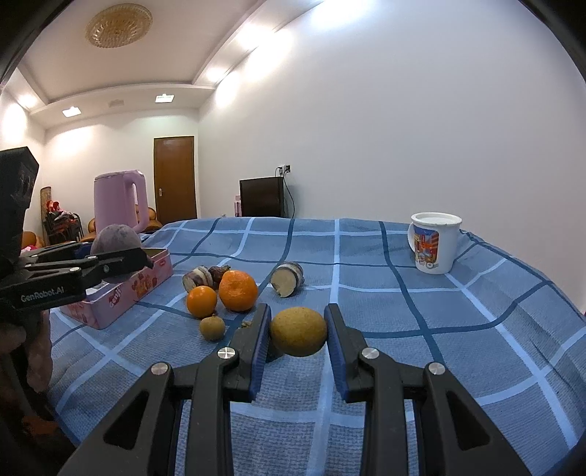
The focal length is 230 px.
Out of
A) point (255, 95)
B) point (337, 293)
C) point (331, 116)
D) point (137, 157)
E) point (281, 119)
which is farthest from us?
point (137, 157)

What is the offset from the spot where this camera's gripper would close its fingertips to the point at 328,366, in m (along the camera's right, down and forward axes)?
(0.025, 0.057, 0.038)

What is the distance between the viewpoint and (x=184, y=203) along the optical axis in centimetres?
415.1

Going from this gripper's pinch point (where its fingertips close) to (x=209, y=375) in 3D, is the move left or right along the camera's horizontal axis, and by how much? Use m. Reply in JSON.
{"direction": "left", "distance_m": 0.029}

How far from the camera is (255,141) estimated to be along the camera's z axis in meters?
2.328

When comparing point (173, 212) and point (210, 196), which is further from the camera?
point (173, 212)

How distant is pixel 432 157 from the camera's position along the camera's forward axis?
102.5cm

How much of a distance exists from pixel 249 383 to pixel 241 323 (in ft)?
0.595

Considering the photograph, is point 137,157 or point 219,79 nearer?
point 219,79

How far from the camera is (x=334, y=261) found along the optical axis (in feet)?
1.397

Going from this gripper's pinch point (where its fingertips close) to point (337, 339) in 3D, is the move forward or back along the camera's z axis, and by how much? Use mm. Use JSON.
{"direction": "back", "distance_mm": 44}

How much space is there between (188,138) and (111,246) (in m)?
4.898

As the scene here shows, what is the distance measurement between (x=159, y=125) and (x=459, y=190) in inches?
193.95

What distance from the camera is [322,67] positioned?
4.575 feet

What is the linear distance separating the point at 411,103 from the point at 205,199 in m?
3.815

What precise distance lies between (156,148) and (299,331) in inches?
190.83

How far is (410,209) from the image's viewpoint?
122.1cm

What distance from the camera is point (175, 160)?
381.7 cm

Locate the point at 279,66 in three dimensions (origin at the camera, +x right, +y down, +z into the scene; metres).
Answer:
(-0.177, -1.953, 1.759)

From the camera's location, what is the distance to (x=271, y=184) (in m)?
2.014

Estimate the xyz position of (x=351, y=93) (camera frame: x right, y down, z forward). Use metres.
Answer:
(0.400, -1.151, 1.293)

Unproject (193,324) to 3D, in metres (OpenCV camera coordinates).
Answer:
(-0.117, 0.082, 0.229)

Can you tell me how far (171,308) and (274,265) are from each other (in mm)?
208

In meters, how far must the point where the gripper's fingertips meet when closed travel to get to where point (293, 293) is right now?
0.179

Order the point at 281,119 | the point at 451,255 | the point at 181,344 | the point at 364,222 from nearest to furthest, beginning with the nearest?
the point at 181,344
the point at 451,255
the point at 364,222
the point at 281,119

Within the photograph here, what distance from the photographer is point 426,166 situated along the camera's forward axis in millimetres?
1070

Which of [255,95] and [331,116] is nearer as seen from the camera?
[331,116]
